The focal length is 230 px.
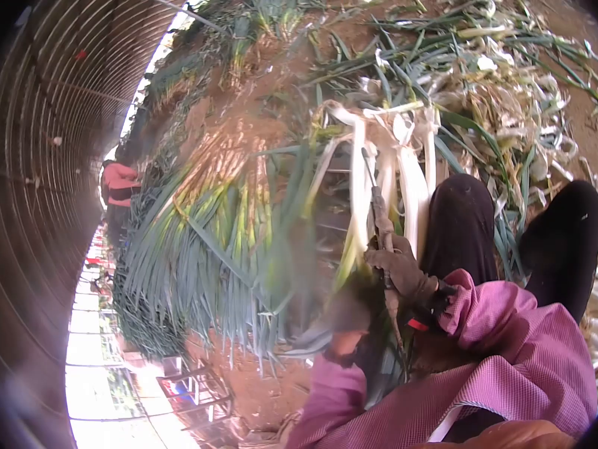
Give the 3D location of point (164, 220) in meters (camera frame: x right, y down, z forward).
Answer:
(-0.545, -0.013, 0.818)

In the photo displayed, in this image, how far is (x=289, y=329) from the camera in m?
0.647

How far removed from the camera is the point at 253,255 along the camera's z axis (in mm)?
723

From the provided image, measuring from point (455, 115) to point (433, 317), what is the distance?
527 mm

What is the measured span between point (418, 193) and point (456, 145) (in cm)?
26.7

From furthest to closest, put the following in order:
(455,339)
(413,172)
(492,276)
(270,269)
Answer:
1. (270,269)
2. (413,172)
3. (492,276)
4. (455,339)

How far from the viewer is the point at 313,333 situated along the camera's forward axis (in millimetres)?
539

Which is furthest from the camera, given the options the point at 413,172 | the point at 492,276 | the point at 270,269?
the point at 270,269

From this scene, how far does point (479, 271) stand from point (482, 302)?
7.1 cm

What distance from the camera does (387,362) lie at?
34.6cm

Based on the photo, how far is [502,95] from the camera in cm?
37.3

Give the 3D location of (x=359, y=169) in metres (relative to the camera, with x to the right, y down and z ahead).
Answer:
(0.128, -0.115, 0.462)

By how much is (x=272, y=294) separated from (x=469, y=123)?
0.751 meters

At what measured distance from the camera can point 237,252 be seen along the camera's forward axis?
2.475ft

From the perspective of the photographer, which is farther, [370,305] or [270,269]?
[270,269]

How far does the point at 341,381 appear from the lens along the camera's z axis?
1.092ft

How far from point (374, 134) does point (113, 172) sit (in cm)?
292.8

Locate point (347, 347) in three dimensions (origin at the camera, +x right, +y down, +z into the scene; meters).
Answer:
(0.086, 0.223, 0.367)

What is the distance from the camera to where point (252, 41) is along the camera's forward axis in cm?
151.3

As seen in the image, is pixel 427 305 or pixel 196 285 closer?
pixel 427 305

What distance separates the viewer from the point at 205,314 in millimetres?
829

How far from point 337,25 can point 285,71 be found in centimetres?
51.1

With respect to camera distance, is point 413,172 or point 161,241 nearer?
point 413,172
